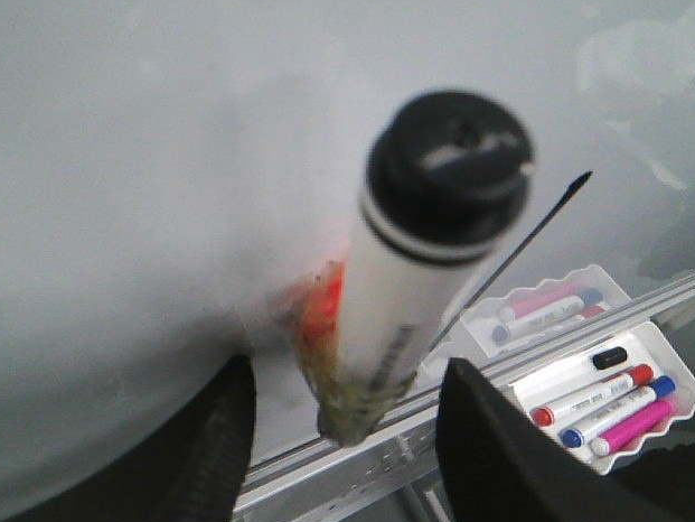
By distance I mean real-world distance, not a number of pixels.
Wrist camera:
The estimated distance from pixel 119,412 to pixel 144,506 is 2.3 inches.
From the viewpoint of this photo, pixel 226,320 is 4.1 inches away.
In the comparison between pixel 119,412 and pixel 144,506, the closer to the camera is pixel 144,506.
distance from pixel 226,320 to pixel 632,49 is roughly 3.6 inches
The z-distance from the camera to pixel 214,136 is 2.5 inches.
